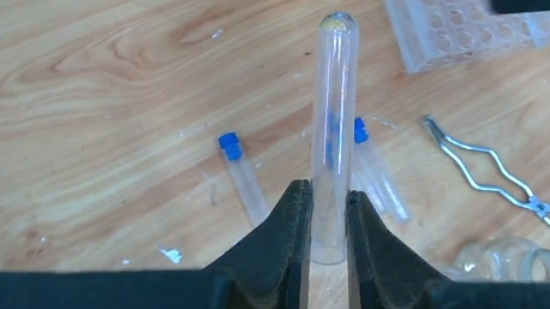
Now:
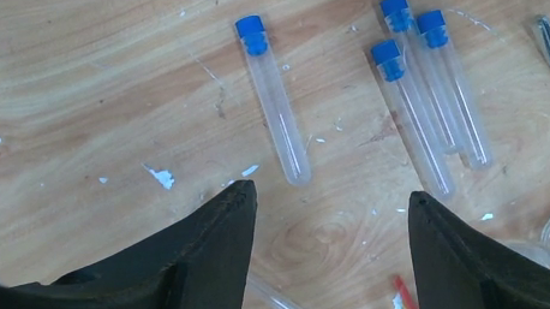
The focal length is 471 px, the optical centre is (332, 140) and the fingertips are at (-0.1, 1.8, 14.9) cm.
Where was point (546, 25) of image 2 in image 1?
[431, 121]
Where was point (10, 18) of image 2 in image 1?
[53, 148]
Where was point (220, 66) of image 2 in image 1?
[211, 169]
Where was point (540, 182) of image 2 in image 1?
[447, 229]
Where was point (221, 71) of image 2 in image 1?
[212, 172]
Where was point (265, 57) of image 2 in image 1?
[241, 160]
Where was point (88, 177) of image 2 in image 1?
[114, 260]
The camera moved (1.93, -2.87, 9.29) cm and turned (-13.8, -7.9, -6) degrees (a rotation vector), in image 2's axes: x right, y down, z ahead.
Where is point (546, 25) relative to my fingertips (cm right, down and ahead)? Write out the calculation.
Same point in image 1: (431, 121)
Lens distortion: small, but there's too little parallax to triangulate reliably
Depth by eye ≈ 23.7 cm
Right of the camera = (x - centre x) · depth / focal length = (546 - 332) · 23.7 / 471 = 10.8 cm
Down from the camera = (y - centre y) · depth / focal length = (25 - 140) · 23.7 / 471 = -5.8 cm
Offset = (right, down, depth) - fingertips = (10.8, -5.8, 23.7) - (-0.1, 1.8, 14.9) = (10.9, -7.6, 8.8) cm
Between the fingers? no
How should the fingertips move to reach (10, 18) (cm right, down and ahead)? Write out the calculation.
Same point in image 1: (53, 148)
Lens distortion: small
Without the rotation = (53, 148) rotated by (13.8, 7.9, 6) degrees = (134, 11)
Parallax in x = 134 - 10 = 124 px
Pixels from centre = 134 - 332 = -198 px
Depth = (focal length · move right - pixels from centre · move ahead) / parallax = (471 · 1.93 - (-198) · 9.29) / 124 = (909.03 - (-1839.42)) / 124 = 2748.45 / 124 = 22.2 cm
Right of the camera ≈ -15.5 cm
Down from the camera ≈ -5.8 cm
Offset = (right, down, depth) - fingertips = (-15.5, -5.8, 22.2) - (-0.1, 1.8, 14.9) = (-15.4, -7.6, 7.3) cm
Between the fingers? no
